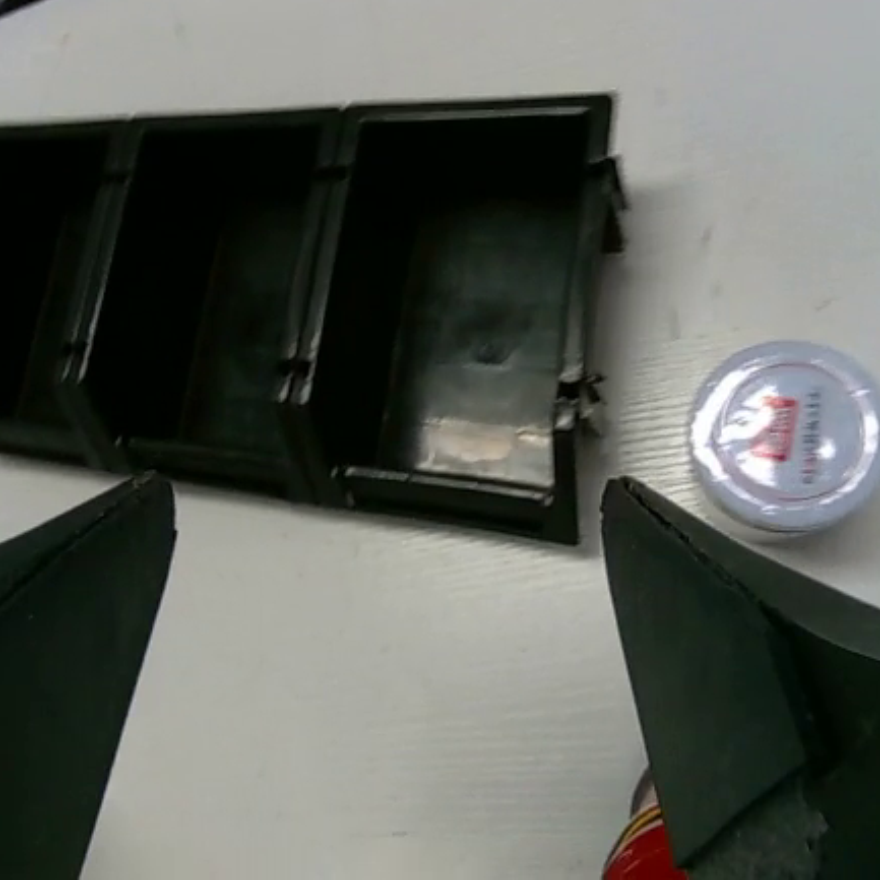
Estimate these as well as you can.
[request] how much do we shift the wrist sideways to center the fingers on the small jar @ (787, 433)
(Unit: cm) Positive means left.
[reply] -12.2
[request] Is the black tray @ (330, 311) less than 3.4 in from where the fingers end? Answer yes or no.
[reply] No
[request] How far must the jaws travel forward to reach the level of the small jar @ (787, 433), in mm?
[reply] 71
